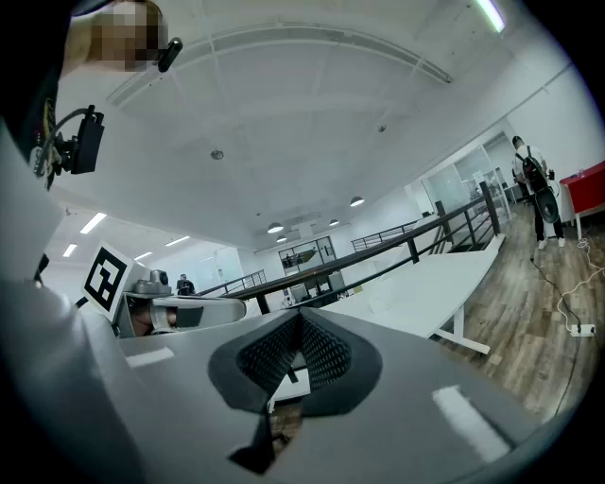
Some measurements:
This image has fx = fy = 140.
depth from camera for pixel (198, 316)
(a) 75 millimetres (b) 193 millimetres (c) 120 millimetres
c
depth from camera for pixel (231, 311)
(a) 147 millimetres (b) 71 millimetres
a
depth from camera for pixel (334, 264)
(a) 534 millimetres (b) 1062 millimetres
b
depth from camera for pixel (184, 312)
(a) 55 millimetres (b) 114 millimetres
b
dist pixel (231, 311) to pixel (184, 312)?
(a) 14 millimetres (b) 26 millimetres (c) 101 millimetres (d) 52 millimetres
d
